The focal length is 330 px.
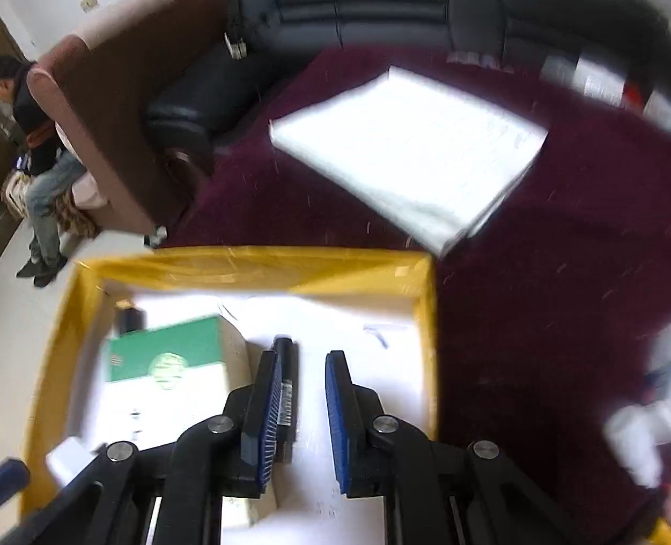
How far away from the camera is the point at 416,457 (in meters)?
0.066

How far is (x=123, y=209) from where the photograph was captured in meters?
1.064

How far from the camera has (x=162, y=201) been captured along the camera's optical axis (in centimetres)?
109.0

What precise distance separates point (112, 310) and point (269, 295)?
0.369 feet

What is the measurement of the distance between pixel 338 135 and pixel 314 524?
0.275 meters

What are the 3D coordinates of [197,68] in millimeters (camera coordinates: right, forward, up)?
(-468, 930, 730)

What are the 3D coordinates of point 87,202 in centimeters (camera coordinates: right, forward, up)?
(-101.6, 106.4, 30.1)

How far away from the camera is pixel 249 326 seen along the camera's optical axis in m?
0.187

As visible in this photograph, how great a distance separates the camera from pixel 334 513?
13.3 cm

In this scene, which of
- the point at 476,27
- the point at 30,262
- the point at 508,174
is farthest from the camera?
the point at 30,262

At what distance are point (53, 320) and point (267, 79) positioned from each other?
4.668ft

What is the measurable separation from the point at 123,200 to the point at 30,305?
97.0cm

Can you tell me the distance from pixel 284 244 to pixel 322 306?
0.184 feet

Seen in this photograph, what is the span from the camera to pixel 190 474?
0.055m

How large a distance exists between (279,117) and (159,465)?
0.316m

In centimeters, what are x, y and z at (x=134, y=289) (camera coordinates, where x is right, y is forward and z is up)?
(-13.4, 19.2, -1.1)

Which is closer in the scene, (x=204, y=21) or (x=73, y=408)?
(x=73, y=408)

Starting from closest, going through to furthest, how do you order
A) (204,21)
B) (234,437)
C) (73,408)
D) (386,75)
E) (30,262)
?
(234,437), (73,408), (386,75), (204,21), (30,262)

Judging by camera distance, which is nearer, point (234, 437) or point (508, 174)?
point (234, 437)

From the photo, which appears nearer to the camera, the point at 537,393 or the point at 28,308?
the point at 537,393

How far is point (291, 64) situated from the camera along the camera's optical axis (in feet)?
3.348

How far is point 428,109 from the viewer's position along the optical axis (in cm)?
27.6

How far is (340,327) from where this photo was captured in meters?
0.185
